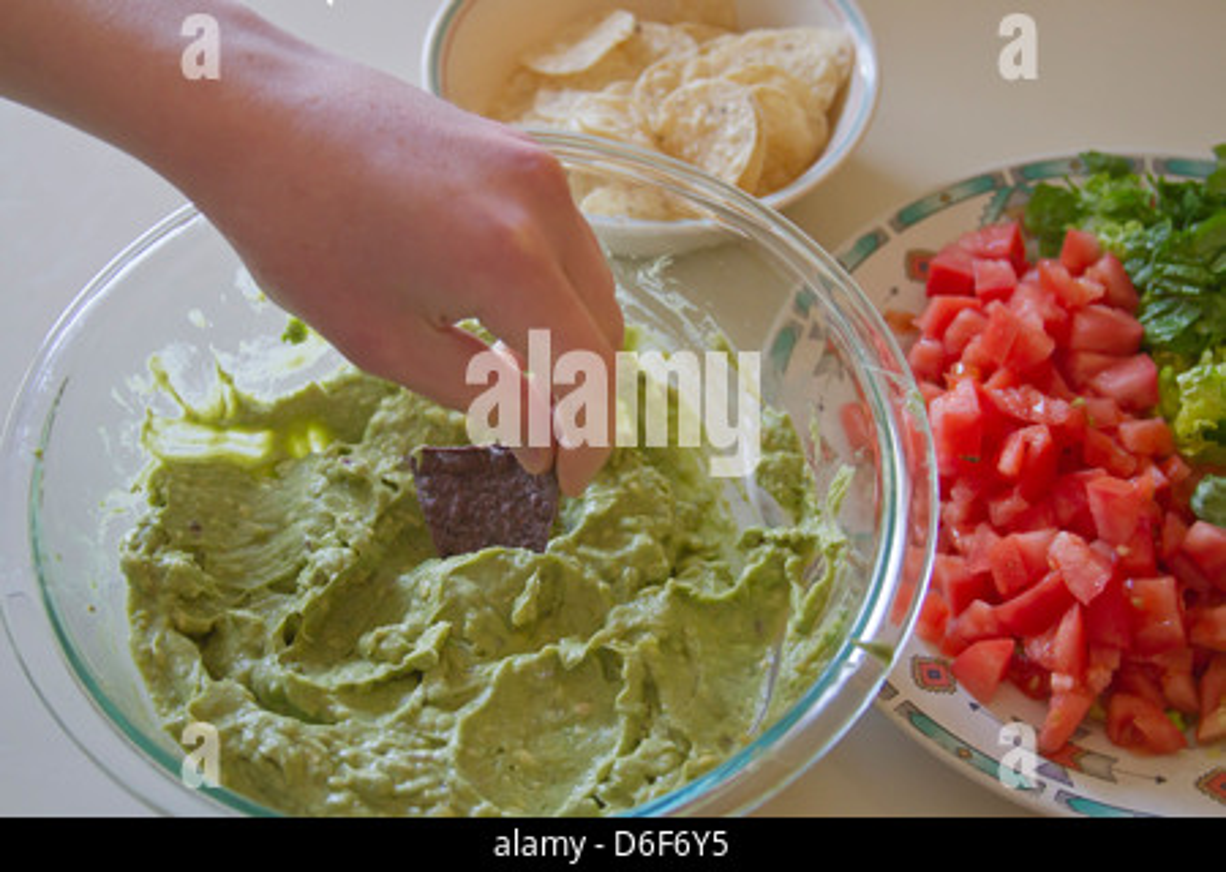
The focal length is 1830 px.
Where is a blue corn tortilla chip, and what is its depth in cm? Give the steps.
Position in the image: (483, 500)
Opposite edges: (415, 480), (554, 519)
Apparent size = √((554 − 415)² + (519 − 480)²) = 144 px
Real size ≈ 4.3 cm
Depth = focal length × real size / apparent size = 1830 × 4.3 / 144 = 54.6 cm
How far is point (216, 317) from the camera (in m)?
0.572
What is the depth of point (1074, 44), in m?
0.740
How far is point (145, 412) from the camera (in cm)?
55.7
